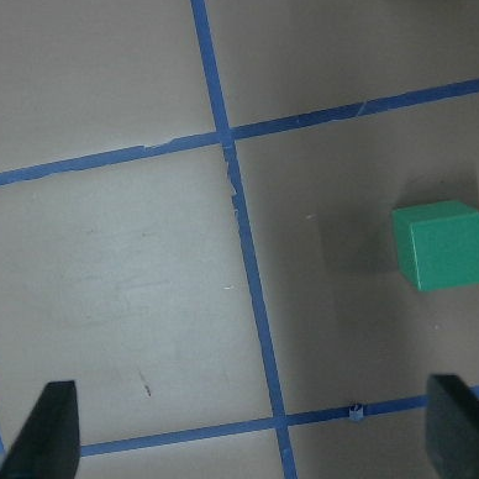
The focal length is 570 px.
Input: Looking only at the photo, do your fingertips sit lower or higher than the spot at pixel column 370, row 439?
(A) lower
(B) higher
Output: B
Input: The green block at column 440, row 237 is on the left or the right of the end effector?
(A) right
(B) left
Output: A
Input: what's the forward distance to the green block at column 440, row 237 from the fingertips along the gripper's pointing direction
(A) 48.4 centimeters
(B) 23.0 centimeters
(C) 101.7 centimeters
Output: B
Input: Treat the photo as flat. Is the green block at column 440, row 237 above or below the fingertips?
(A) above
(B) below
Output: A
